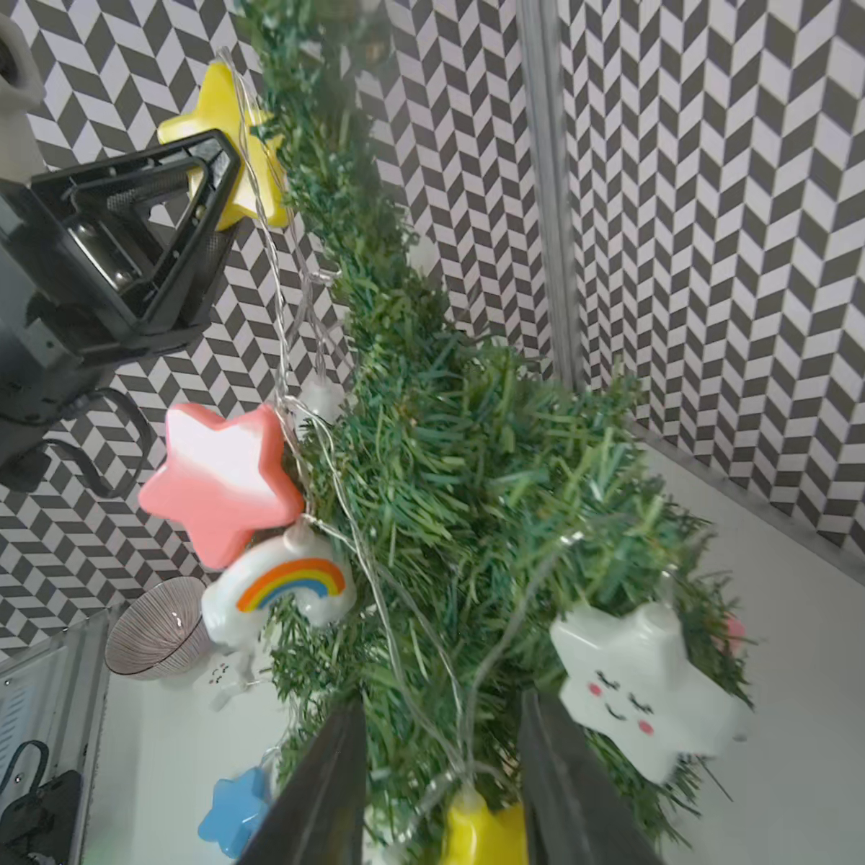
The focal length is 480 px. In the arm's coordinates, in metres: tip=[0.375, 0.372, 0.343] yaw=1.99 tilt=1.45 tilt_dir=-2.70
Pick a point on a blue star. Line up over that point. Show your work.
Blue star: at (236, 815)
Where the gripper would land: (390, 717)
Offset right in the image ≈ -0.212 m
Offset up in the image ≈ 0.128 m, ignoring height (the point only appears below the landing spot because of the viewpoint)
Image right, in the arm's axes = (cos(yaw), sin(yaw)) = (cos(1.99), sin(1.99)) = (-0.407, 0.913)
Image up, in the arm's axes = (-sin(yaw), cos(yaw)) = (-0.913, -0.407)
Move = offset right × image right + offset up × image up = -0.212 × (-0.407, 0.913) + 0.128 × (-0.913, -0.407) = (-0.031, -0.246) m
Target = tip + move = (0.375, 0.372) + (-0.031, -0.246) = (0.344, 0.126) m
Length of the move = √((-0.031)² + (-0.246)²) = 0.248 m
Lined up before the move (within 0.02 m)? 0.248 ≥ 0.02, so no
